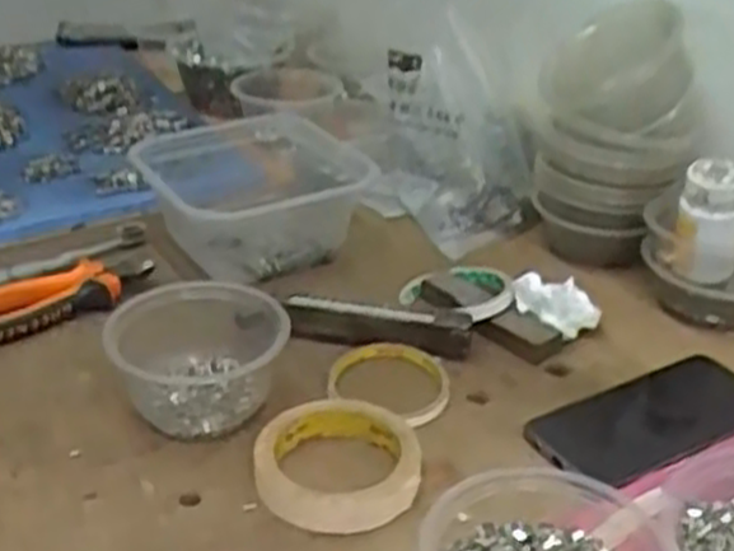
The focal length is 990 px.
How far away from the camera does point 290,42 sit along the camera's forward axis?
1152 mm

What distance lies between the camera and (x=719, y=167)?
69.2cm

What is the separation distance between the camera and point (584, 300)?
2.380ft

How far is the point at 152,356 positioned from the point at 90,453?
0.319 ft

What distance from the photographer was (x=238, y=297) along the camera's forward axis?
67.5 centimetres

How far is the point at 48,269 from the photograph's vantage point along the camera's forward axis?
2.538ft

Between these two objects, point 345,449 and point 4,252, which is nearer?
point 345,449

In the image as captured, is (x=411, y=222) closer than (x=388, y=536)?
No

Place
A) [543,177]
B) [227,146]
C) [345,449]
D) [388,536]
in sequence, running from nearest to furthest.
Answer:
[388,536] → [345,449] → [543,177] → [227,146]

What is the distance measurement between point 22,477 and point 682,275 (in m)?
0.48

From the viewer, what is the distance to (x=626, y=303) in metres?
0.78

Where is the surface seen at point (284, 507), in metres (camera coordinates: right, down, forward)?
(-0.047, 0.132, 0.564)

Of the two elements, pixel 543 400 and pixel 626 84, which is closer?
pixel 543 400

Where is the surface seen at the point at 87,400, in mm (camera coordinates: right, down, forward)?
(-183, 82, 644)

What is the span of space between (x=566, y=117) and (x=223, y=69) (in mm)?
433

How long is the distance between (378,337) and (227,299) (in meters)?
0.11

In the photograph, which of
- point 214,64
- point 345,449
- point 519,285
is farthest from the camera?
point 214,64

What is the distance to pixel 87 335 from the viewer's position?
0.70 metres

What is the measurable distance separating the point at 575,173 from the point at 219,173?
1.065 ft

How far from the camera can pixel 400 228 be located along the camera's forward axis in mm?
861

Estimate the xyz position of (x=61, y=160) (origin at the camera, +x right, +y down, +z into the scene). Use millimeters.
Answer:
(-281, -105, 905)

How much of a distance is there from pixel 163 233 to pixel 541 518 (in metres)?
0.45

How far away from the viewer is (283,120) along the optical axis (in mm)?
942
